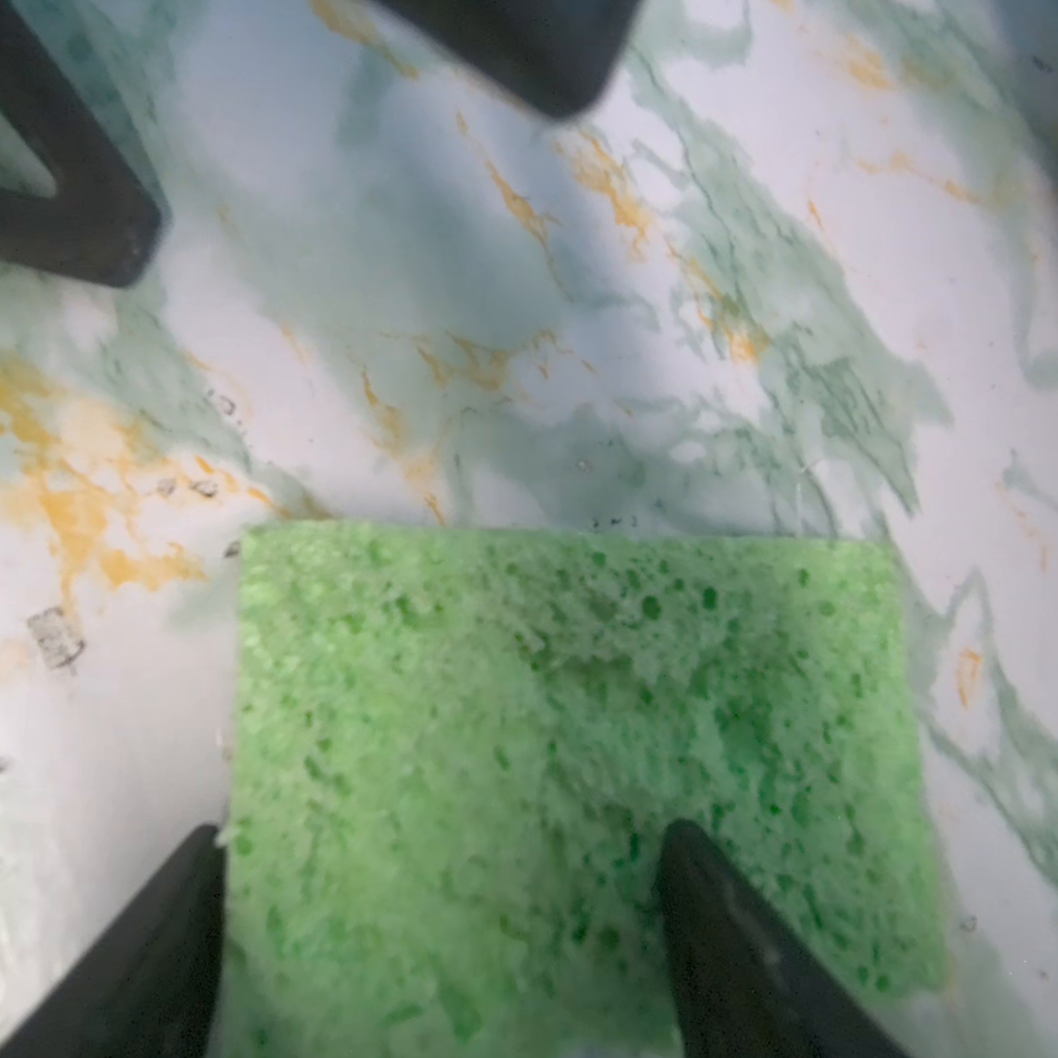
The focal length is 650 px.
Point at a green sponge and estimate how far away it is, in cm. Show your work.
Position in the image: (568, 708)
Endpoints: (231, 803), (925, 803)
Apparent size = 925 - 231 = 694 px
Real size ~ 10.3 cm
Distance = focal length * real size / apparent size = 650 * 10.3 / 694 = 9.6 cm
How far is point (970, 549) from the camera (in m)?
0.152
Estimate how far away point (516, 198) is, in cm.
13.8
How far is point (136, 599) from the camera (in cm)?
10.4
